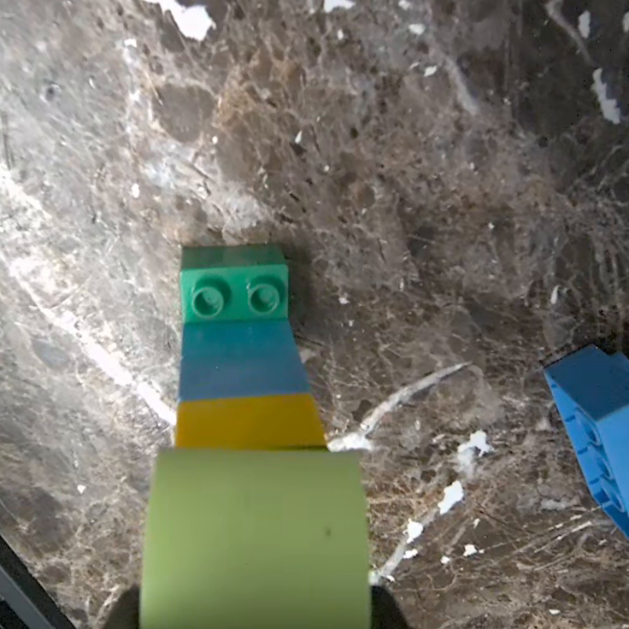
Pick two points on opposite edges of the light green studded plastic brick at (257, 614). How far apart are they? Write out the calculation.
Real span ≈ 3.1 cm
Endpoints: (141, 614), (369, 614)
Apparent span = 369 - 141 = 228 px
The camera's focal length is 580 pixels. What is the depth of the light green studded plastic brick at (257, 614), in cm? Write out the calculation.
Depth = focal length * real span / apparent span = 580 * 3.1 / 228 = 7.9 cm
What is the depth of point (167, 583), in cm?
7.9
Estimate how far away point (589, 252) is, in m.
0.192
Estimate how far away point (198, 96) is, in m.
0.166
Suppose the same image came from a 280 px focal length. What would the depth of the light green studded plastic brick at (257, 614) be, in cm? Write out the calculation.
Depth = focal length * real span / apparent span = 280 * 3.1 / 228 = 3.8 cm
